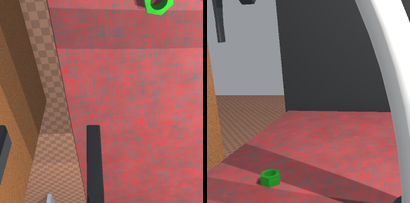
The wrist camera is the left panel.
[request] left or right of the gripper, the nut? Tell me briefly.
[reply] Right, that's it.
[request] How far ahead, along the approach direction, is the nut from the gripper fingers? (in mm) Tell me briefly.
[reply] Around 277 millimetres forward.
